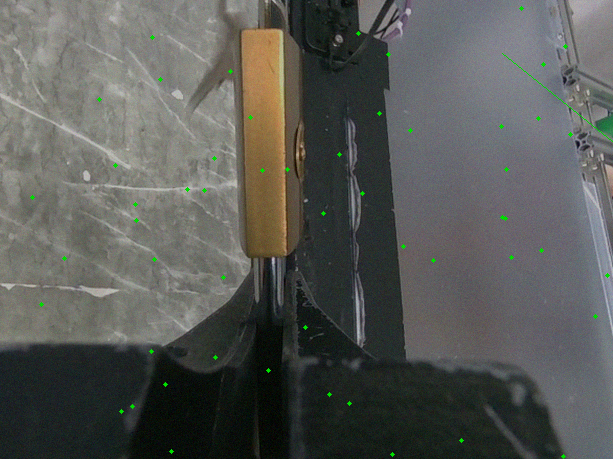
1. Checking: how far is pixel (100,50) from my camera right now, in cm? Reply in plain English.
About 33.0cm.
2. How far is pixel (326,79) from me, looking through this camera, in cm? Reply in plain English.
Estimated at 43.4cm.
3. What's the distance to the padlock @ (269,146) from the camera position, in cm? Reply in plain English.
It's 8.3cm away.
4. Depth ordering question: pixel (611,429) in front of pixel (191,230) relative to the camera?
No
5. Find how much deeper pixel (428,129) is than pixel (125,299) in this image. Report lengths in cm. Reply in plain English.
Approximately 19.7cm.
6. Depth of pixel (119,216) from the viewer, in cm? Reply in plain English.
Its depth is about 30.7cm.
